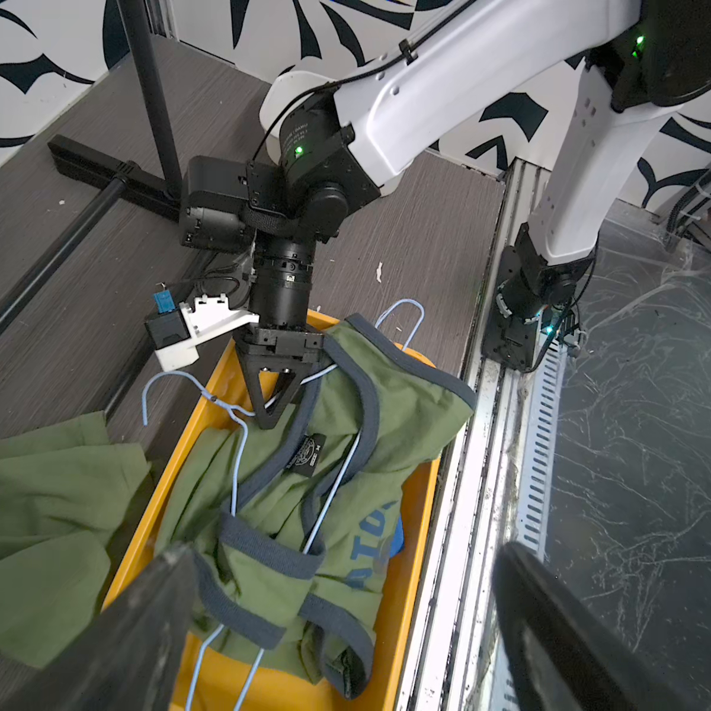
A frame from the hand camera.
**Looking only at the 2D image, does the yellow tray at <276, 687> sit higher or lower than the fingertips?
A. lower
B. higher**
A.

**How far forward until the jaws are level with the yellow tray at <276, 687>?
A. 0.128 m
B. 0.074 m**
A.

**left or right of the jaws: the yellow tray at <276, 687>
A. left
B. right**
A.

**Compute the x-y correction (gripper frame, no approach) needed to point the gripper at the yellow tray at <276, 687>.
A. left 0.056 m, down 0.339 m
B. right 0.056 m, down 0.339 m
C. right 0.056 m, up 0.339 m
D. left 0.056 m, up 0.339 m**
A.

